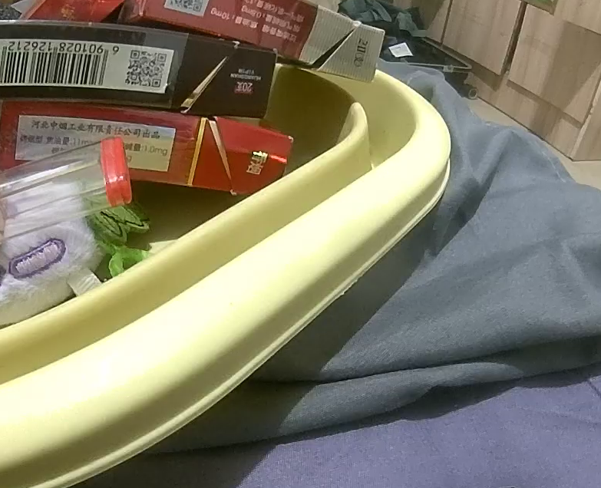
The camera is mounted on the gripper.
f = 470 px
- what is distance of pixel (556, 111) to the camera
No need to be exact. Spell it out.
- One hundred fifty-nine centimetres
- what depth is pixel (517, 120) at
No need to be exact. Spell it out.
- One hundred seventy-seven centimetres
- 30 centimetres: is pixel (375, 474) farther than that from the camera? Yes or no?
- No
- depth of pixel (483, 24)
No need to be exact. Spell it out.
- One hundred seventy-five centimetres
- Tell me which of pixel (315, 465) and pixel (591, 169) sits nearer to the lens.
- Pixel (315, 465)
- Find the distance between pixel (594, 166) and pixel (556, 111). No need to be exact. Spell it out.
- Twenty-five centimetres
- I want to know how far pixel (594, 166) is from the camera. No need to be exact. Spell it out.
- One hundred sixty centimetres
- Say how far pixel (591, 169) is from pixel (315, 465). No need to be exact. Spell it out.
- One hundred eighty-four centimetres
